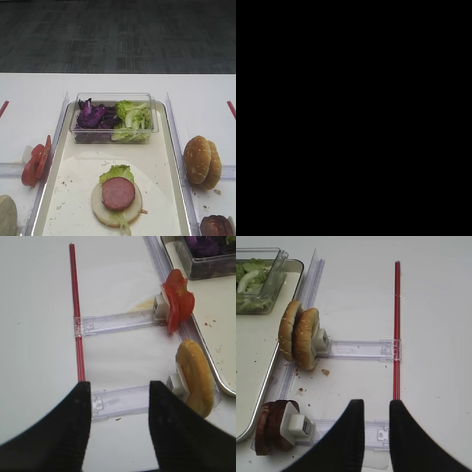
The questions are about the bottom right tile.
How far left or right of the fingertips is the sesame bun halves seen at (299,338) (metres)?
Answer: 0.101 metres to the left.
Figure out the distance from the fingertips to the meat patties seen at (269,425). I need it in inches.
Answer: About 8.2 inches.
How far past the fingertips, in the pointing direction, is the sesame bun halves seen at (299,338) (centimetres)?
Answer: About 21.4 centimetres.
